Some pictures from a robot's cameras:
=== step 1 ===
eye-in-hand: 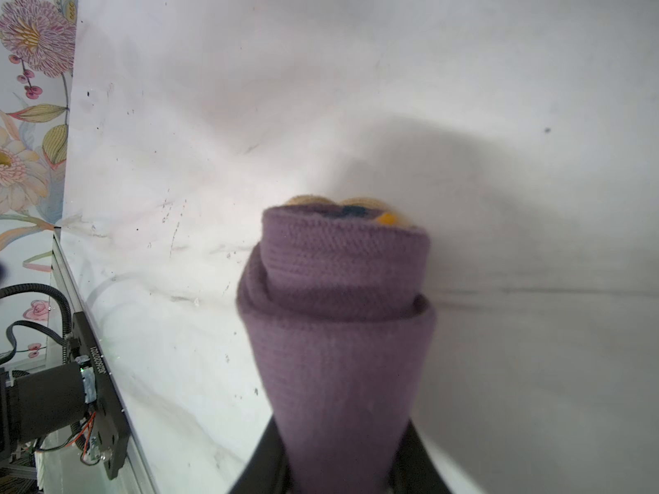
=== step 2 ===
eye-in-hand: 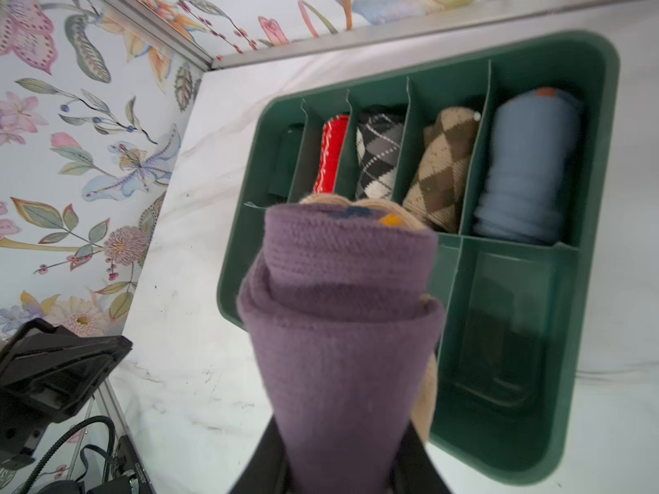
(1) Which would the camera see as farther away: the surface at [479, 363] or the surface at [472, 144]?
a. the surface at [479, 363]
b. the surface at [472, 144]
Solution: a
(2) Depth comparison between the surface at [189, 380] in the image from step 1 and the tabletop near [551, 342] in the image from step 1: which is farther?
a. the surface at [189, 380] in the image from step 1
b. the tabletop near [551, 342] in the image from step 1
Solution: a
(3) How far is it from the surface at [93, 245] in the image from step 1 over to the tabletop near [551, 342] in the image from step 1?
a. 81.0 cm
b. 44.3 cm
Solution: b
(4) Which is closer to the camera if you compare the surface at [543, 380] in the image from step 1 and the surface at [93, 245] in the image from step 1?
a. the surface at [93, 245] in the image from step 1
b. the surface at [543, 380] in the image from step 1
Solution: b
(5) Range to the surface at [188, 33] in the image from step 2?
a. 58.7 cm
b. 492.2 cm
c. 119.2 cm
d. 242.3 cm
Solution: a
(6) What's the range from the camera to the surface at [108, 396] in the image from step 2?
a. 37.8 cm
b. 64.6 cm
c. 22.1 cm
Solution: b
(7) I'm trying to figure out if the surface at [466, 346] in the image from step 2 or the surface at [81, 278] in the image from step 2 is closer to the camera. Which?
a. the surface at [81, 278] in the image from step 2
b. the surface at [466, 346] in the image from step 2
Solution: b
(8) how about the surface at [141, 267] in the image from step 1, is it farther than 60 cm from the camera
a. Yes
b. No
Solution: b
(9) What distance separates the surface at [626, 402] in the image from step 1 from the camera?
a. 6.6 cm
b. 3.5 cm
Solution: a
